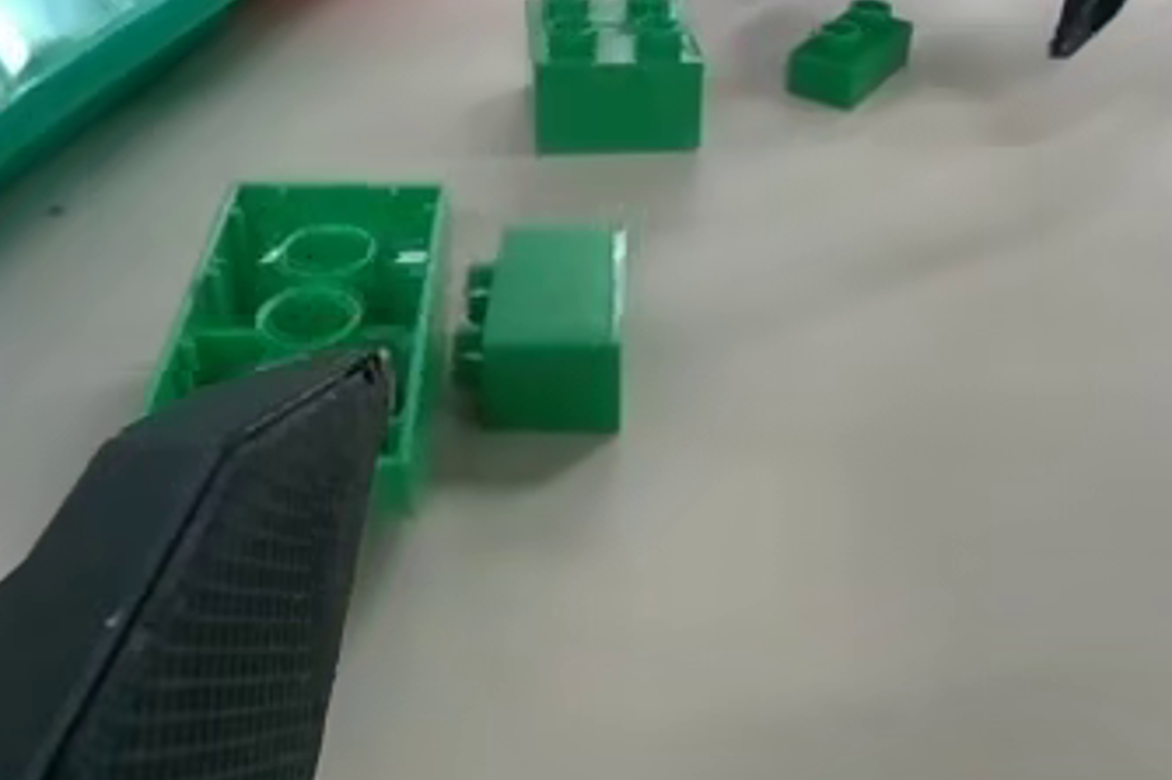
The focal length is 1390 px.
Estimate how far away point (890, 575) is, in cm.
17.7
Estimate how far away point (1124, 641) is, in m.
0.17
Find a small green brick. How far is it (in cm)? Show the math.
Pixel: (537, 348)
Endpoints: (463, 326), (621, 330)
Apparent size = sqrt((621 - 463)^2 + (330 - 326)^2) = 158 px
Real size: about 2.3 cm
Depth = focal length * real size / apparent size = 1390 * 2.3 / 158 = 20.2 cm
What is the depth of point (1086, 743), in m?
0.16
